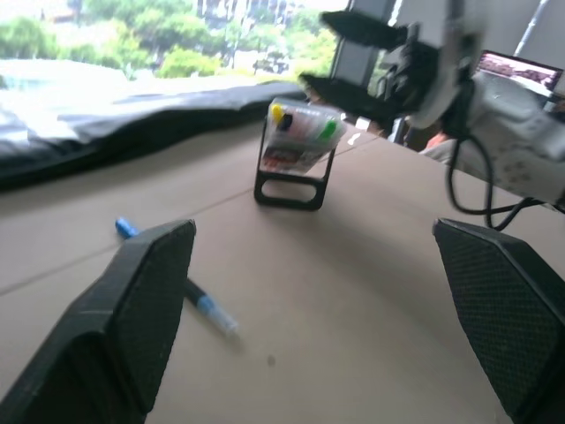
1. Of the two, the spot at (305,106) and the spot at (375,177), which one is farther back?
The spot at (375,177).
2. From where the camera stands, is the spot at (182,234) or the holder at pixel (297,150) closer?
The spot at (182,234).
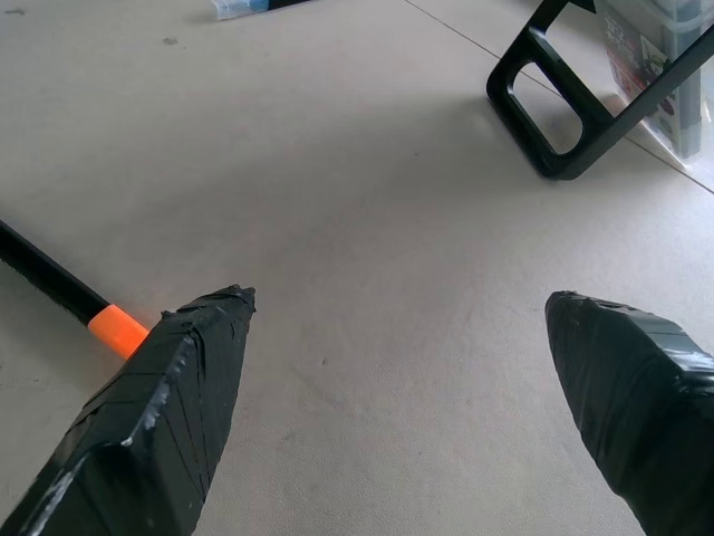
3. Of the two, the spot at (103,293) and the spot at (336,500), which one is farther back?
The spot at (103,293).
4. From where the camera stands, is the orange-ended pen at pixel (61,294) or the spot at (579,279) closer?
The orange-ended pen at pixel (61,294).
